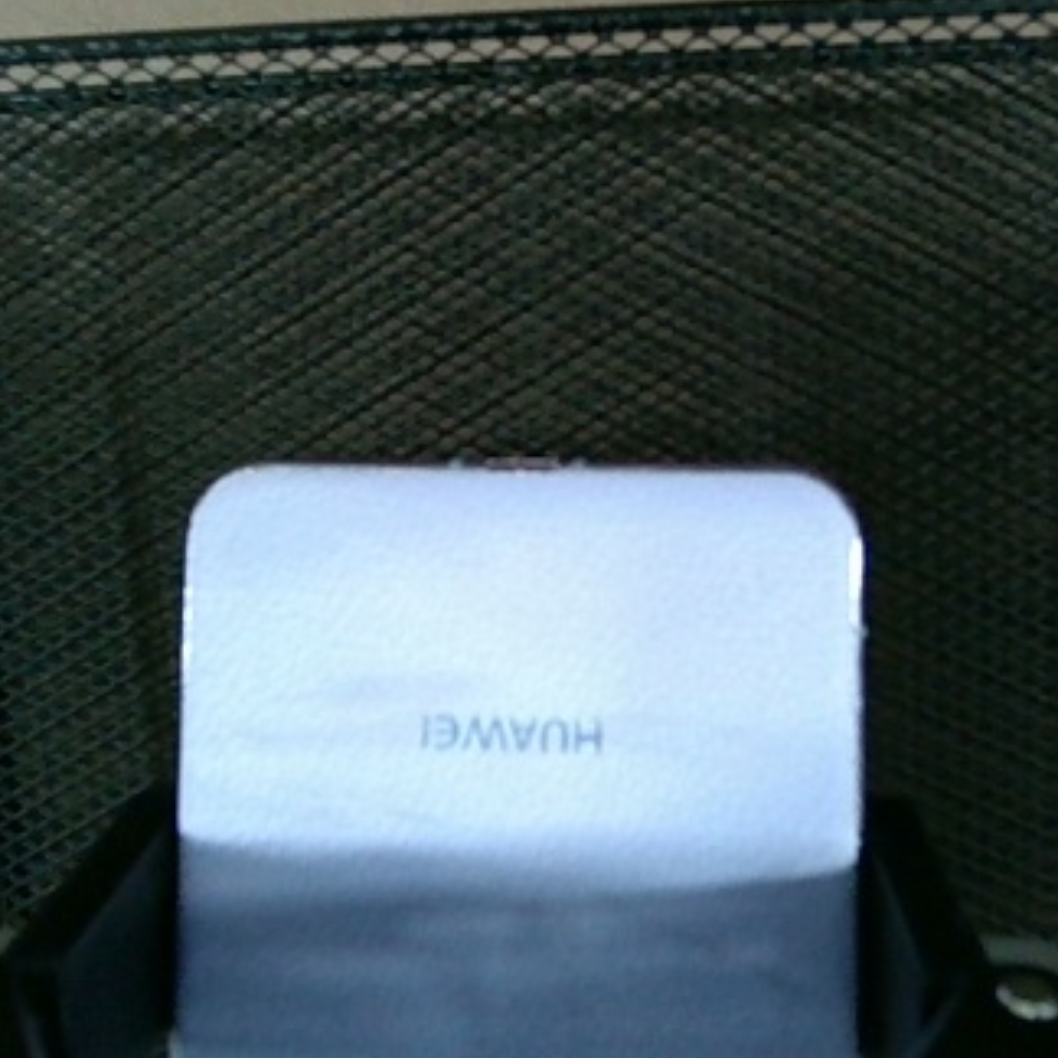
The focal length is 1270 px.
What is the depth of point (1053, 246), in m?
0.228
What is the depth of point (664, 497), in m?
0.141
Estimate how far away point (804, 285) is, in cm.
23.0
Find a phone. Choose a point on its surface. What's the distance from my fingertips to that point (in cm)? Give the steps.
Where the fingertips would meet: at (535, 840), depth ≈ 16.4 cm
Phone: at (520, 798), depth ≈ 13.9 cm
Forward = object depth − fingertip depth = 13.9 − 16.4 = -2.5 cm
Right of the fingertips ≈ 0.0 cm
Down from the fingertips ≈ -1.4 cm
Total distance = √(forward² + right² + down²) = √((-2.5)² + 0.0² + (-1.4)²) = 2.9 cm
